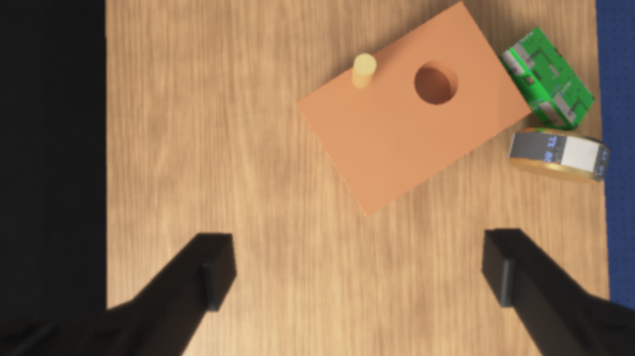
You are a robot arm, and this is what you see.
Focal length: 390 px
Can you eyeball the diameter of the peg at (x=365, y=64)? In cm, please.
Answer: 2
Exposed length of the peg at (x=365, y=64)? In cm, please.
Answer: 5
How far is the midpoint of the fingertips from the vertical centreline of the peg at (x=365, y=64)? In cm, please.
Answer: 11
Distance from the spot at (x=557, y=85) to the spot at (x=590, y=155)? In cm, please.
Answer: 9
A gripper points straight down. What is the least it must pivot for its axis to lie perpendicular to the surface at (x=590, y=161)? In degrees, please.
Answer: 11
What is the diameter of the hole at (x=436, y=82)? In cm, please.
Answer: 4
